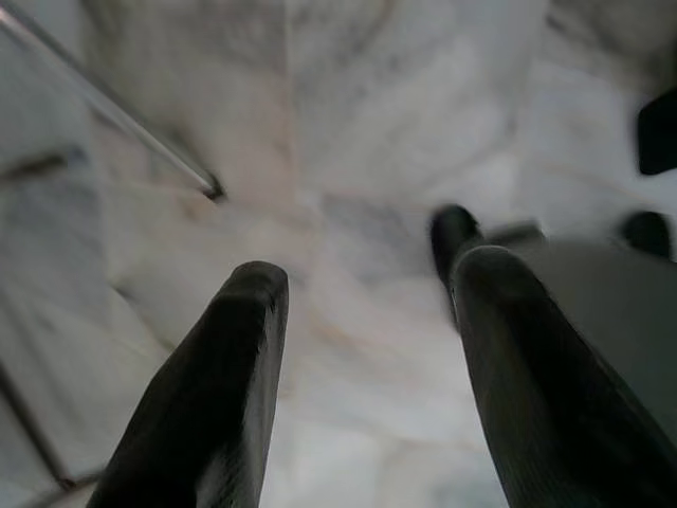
Query: Find the real distance, not the image one, between the spot at pixel (181, 148) and the spot at pixel (425, 437). (in m) Roughly is fine.
Result: 0.57 meters
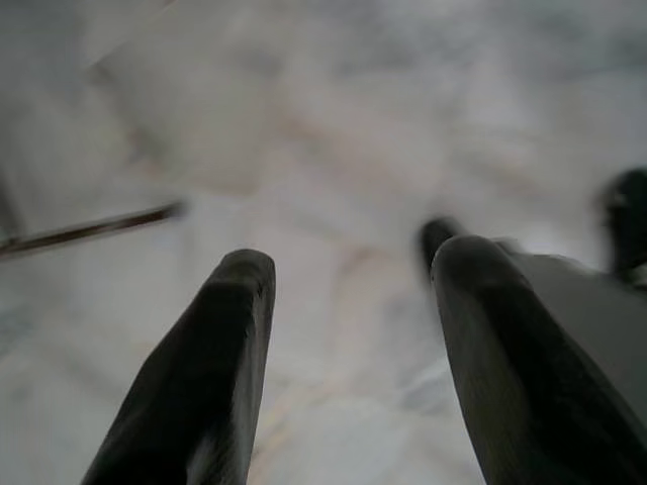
Query: Find the real distance, not the image one, between the spot at pixel (370, 313) and the spot at pixel (97, 42). (in m) Roughly is fine.
Result: 0.75 meters
